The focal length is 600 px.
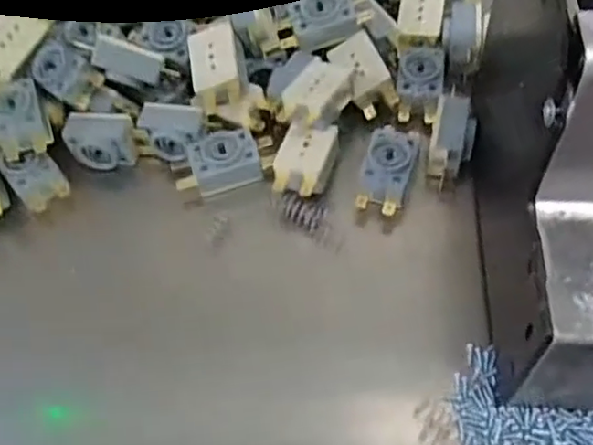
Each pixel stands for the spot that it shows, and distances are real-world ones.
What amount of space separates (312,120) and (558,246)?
0.500 feet

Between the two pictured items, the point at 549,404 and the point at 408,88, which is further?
the point at 408,88

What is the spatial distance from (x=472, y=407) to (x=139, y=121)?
0.232 metres

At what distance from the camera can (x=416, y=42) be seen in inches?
14.57

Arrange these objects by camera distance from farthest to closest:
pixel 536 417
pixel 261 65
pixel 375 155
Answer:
pixel 261 65 > pixel 375 155 > pixel 536 417

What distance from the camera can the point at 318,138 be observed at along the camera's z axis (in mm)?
323

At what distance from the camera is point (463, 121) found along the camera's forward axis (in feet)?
1.039

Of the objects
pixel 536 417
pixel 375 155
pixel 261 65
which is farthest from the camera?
pixel 261 65

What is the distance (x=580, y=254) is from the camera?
0.208m

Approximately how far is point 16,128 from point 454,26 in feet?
0.844

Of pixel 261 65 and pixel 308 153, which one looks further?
pixel 261 65

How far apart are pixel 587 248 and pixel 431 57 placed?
0.181 metres

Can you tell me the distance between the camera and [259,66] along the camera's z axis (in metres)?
0.358

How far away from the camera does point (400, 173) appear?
312 millimetres

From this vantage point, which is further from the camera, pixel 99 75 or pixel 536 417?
pixel 99 75

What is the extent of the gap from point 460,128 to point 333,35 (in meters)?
0.096

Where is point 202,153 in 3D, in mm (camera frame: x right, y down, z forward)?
(-52, -38, 330)

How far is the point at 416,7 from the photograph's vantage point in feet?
1.219

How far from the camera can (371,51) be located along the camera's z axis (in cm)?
35.0

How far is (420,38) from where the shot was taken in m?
0.369

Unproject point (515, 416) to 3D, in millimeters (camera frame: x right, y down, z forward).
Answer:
(93, 82, 253)

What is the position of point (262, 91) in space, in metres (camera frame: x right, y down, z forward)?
(-0.019, -0.075, 0.343)

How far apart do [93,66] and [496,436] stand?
277 millimetres
